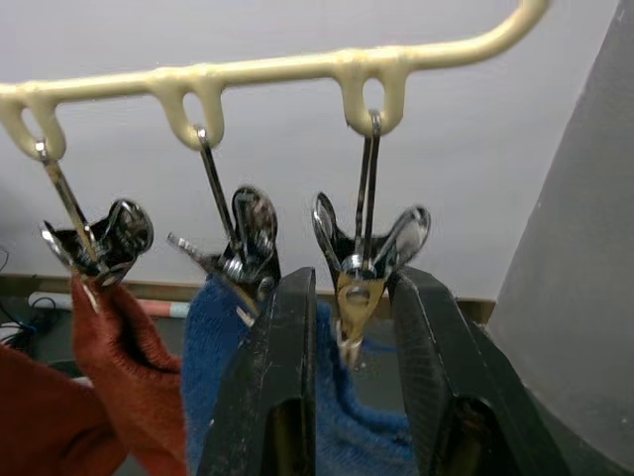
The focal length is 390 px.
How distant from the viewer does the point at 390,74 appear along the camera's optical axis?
0.314 ft

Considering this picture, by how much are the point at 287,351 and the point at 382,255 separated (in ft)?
0.138

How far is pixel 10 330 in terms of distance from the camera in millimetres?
933

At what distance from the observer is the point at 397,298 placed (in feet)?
0.297

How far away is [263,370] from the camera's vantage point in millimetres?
66

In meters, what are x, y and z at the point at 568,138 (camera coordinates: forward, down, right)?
(0.753, -0.193, 0.492)

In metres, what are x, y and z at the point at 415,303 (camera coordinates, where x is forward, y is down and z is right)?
(0.080, 0.014, 0.020)

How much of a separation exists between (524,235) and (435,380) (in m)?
0.926

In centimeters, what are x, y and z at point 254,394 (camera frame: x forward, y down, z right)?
(6.3, 2.6, -1.0)

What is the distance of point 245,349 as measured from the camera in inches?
2.83

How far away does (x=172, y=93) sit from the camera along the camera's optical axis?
0.118m

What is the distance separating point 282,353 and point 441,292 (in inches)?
1.47

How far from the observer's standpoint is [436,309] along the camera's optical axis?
7.8cm

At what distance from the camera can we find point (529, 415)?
0.202ft

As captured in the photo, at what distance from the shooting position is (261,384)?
0.210ft
